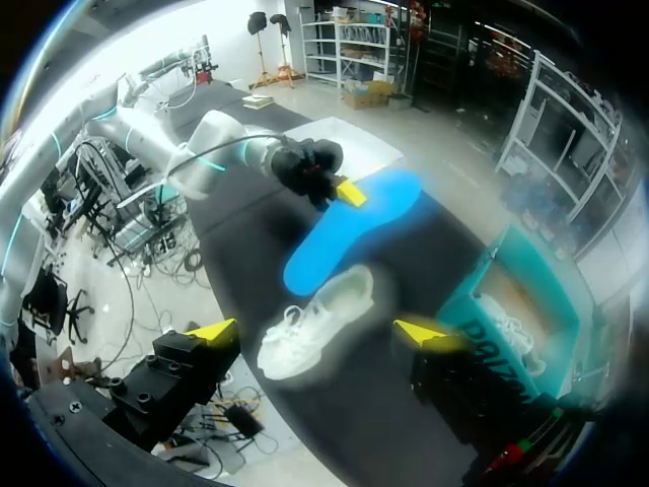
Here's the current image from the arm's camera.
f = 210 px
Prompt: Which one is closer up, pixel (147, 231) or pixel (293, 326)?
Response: pixel (293, 326)

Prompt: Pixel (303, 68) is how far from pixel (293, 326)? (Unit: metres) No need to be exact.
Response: 5.54

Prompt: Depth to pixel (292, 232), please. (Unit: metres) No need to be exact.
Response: 0.58

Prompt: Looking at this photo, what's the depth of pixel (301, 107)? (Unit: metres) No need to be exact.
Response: 2.83

